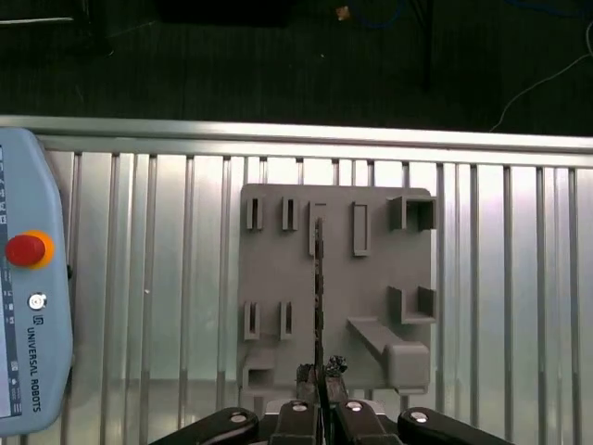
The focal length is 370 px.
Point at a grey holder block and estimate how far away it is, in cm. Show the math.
Pixel: (412, 308)
Endpoints: (389, 305), (436, 305)
Apparent size = 436 - 389 = 47 px
Actual size: about 4.6 cm
Depth = focal length * actual size / apparent size = 370 * 4.6 / 47 = 36.2 cm
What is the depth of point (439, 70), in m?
1.262
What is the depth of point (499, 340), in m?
0.406
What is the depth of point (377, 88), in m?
1.241
